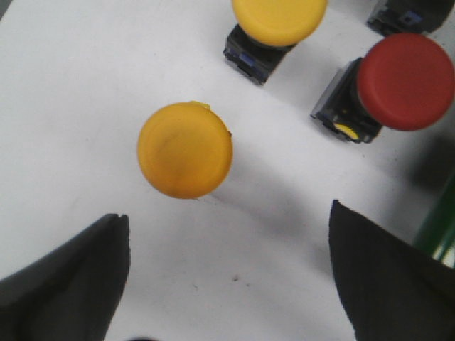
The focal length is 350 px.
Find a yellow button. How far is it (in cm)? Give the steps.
Position in the image: (184, 150)
Opposite edges: (185, 102), (185, 198)
Apparent size = 198 − 102 = 96 px
Actual size ≈ 3.9 cm
Depth = focal length × actual size ÷ apparent size = 350 × 3.9 ÷ 96 = 14.2 cm
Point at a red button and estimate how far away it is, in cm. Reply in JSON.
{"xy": [406, 80], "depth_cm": 14.0}
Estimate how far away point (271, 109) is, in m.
0.22
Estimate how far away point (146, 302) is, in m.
0.21
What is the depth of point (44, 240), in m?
0.21
